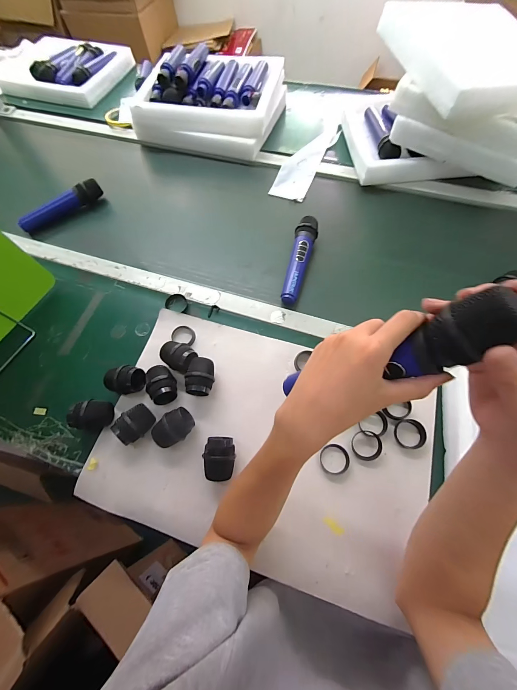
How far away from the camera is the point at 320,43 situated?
197.4 centimetres

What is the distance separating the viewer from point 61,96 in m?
0.875

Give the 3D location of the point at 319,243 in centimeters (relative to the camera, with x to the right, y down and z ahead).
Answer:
(13.6, -22.7, 62.5)

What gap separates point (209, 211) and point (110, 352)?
1.584 feet

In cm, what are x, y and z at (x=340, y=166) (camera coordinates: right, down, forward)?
(20.9, -45.2, 70.5)

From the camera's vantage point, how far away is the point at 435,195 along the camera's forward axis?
2.090ft

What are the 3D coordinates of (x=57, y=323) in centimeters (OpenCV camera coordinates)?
(-40.2, -4.3, 55.8)

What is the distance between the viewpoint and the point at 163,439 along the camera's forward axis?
17.01 inches

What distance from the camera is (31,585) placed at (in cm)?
61.9

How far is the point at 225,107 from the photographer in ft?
2.327

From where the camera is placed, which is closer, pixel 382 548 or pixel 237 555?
pixel 237 555

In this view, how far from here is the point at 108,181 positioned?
706 mm

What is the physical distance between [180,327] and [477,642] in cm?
55.1

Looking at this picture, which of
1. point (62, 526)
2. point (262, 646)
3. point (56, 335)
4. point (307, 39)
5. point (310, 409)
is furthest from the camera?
point (307, 39)

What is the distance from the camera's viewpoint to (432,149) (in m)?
0.601

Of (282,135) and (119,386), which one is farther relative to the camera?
(282,135)

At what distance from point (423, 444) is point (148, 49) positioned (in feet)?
8.713

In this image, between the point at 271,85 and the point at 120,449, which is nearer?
the point at 120,449

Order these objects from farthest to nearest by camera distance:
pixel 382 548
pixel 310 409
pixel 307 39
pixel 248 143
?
pixel 307 39
pixel 248 143
pixel 382 548
pixel 310 409

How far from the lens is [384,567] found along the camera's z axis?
38.0 centimetres

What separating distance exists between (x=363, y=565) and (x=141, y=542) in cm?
102.2

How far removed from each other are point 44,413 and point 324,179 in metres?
0.787

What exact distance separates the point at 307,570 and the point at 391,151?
0.834 meters
